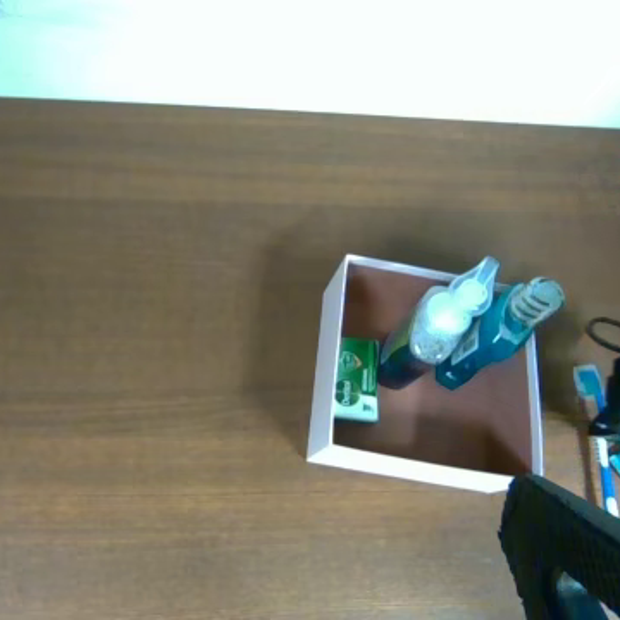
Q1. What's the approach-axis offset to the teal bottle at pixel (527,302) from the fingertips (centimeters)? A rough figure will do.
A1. Around 35cm

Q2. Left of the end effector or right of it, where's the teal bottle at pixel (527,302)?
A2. Right

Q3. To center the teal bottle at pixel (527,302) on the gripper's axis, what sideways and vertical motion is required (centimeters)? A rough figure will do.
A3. Right 23cm, then down 13cm

